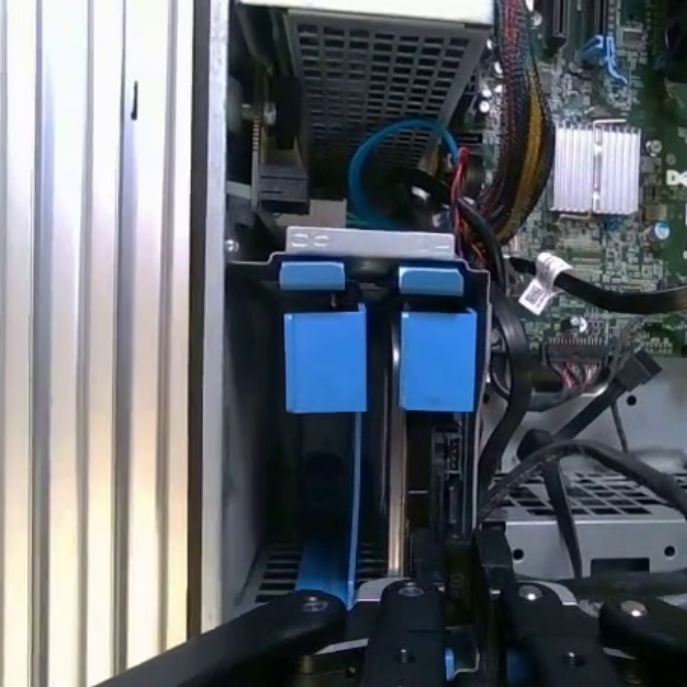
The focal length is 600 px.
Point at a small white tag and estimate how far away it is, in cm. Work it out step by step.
Location: (540, 291)
Edge pixels: (526, 310), (558, 256)
Span in the image = √((558 - 526)² + (310 - 256)²) = 63 px
Actual span ≈ 2.2 cm
Depth = focal length × actual span / span in the image = 600 × 2.2 / 63 = 21.0 cm
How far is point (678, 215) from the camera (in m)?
0.30
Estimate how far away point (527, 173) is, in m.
0.23
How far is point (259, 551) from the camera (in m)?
0.24
